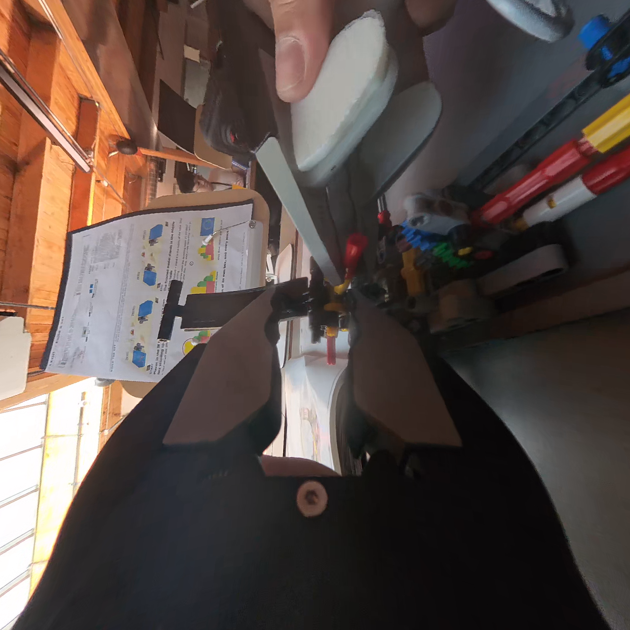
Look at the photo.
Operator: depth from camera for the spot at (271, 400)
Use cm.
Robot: 7.3
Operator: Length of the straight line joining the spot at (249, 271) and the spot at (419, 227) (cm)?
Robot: 32.7
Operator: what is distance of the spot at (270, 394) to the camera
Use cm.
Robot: 7.5
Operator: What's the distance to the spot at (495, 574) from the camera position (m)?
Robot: 0.041
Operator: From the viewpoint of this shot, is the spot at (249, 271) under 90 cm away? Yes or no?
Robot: yes
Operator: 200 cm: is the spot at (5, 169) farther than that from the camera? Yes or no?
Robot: yes
